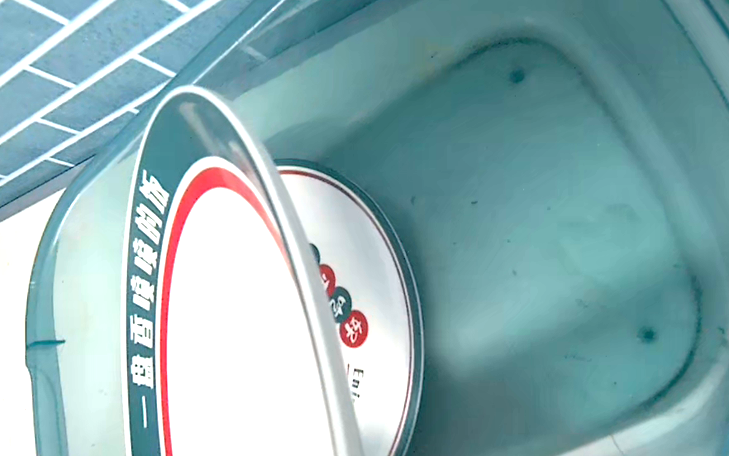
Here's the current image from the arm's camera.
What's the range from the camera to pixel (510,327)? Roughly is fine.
27 cm from the camera.
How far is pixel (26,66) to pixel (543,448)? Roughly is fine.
It comes to 39 cm.
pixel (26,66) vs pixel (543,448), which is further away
Probably pixel (26,66).
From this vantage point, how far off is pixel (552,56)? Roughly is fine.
Pixel (552,56) sits about 28 cm away.
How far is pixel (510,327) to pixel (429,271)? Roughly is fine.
~5 cm
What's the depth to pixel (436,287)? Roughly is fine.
29 cm from the camera.
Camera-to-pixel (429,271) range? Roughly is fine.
I'd say 29 cm.
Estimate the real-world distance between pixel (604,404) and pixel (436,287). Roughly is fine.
Around 9 cm.
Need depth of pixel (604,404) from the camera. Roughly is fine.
24 cm, roughly.
